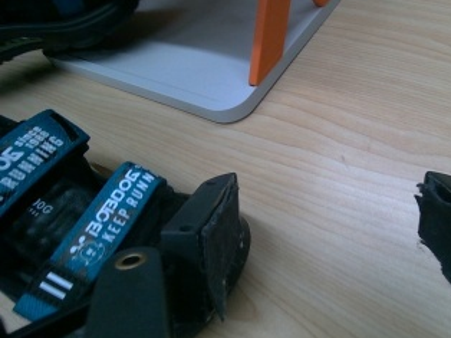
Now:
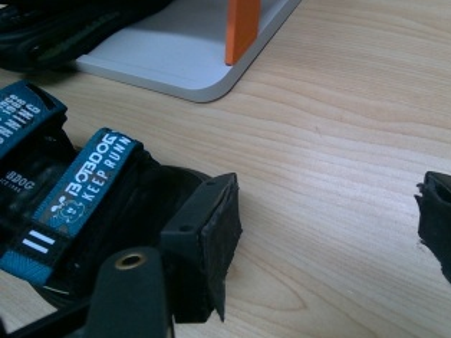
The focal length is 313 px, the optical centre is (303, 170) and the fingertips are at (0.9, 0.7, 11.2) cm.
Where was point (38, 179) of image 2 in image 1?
[56, 203]
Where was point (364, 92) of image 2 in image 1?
[393, 121]
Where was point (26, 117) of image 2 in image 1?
[49, 151]
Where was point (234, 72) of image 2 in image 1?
[258, 93]
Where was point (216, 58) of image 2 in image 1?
[239, 77]
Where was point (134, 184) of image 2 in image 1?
[155, 223]
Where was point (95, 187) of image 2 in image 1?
[116, 227]
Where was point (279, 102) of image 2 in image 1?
[303, 127]
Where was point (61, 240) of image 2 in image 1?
[79, 284]
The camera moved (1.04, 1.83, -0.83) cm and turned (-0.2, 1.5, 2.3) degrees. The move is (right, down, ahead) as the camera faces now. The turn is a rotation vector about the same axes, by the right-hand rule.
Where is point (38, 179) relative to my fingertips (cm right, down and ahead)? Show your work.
Same point in image 1: (56, 203)
Lens distortion: small
With the camera's turn undone = (56, 203) rotated by (0.2, -1.5, -2.3) degrees = (44, 213)
Parallax in y = 213 - 179 = 34 px
Pixels from centre = 213 - 170 = 43 px
Depth = (focal length * move down - pixels from centre * move ahead) / parallax = (313 * 1.83 - 43 * (-0.83)) / 34 = (572.79 - (-35.69)) / 34 = 608.48 / 34 = 17.9 cm
Right of the camera ≈ -15.4 cm
Down from the camera ≈ 0.5 cm
Offset = (right, down, depth) - fingertips = (-15.4, 0.5, 17.9) - (0.9, 0.7, 11.2) = (-16.3, -0.2, 6.7) cm
Between the fingers? no
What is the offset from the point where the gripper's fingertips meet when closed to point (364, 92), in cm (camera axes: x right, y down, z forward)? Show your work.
Same point in image 1: (393, 121)
Lens distortion: small
With the camera's turn undone = (393, 121) rotated by (0.2, -1.5, -2.3) degrees = (382, 117)
Parallax in y = 117 - 92 = 25 px
Pixels from centre = 117 - 170 = -53 px
Depth = (focal length * move down - pixels from centre * move ahead) / parallax = (313 * 1.83 - (-53) * (-0.83)) / 25 = (572.79 - 43.99) / 25 = 528.8 / 25 = 21.2 cm
Right of the camera = (x - centre x) * depth / focal length = (364 - 303) * 21.2 / 313 = 4.1 cm
Down from the camera = (y - centre y) * depth / focal length = (92 - 170) * 21.2 / 313 = -5.3 cm
Offset = (right, down, depth) - fingertips = (4.1, -5.3, 21.2) - (0.9, 0.7, 11.2) = (3.2, -6.0, 10.0) cm
Between the fingers? no
